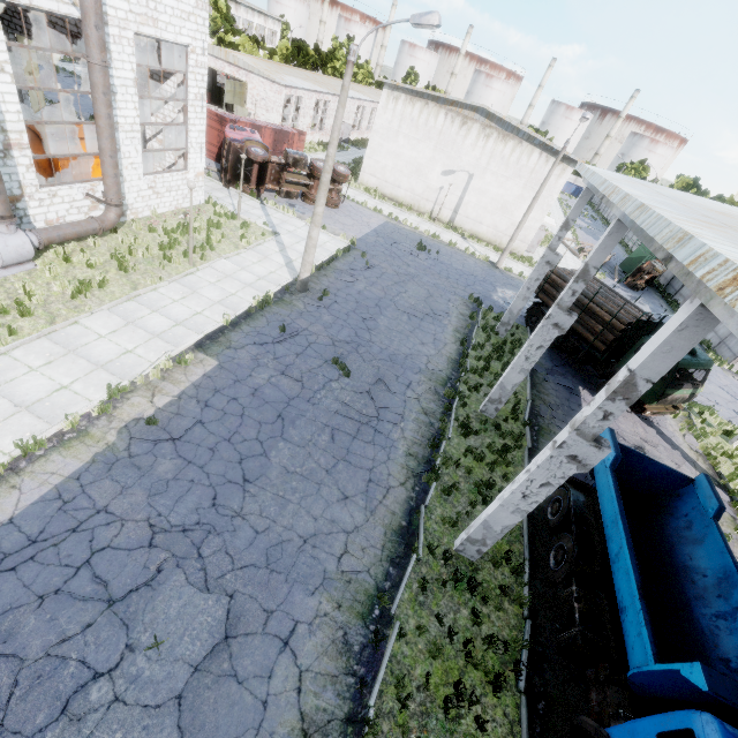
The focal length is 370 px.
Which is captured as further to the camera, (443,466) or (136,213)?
(136,213)

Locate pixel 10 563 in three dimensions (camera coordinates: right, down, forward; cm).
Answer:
(-654, 355, 674)

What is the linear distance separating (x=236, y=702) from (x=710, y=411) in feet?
85.1

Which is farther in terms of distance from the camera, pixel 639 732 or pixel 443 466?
pixel 443 466

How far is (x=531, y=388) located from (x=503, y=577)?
948 cm

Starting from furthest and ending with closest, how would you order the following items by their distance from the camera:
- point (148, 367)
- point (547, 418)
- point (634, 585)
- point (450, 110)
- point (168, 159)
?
point (450, 110) → point (168, 159) → point (547, 418) → point (148, 367) → point (634, 585)

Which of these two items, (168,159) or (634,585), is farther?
(168,159)

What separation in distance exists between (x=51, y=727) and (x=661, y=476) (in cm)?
1396

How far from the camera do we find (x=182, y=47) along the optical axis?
1652cm

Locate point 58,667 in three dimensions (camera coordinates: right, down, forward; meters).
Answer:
(-4.97, 4.77, 5.90)

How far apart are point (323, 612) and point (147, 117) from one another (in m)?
24.0

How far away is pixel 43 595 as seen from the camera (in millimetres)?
6543

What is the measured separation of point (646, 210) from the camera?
21.5 ft

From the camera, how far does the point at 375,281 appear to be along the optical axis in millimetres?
20188

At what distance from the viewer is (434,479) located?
10867 mm

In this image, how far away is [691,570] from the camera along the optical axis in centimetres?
871

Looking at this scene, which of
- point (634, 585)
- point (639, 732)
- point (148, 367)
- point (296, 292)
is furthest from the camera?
point (296, 292)

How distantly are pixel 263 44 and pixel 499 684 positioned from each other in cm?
6860

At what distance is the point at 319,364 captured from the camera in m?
13.5

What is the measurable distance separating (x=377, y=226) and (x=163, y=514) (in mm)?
24183

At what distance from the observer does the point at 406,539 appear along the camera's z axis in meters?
9.45

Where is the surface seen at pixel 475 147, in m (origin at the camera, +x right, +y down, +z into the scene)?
(8.59, -17.87, 29.70)

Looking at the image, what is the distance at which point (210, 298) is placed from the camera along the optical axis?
14.5 m
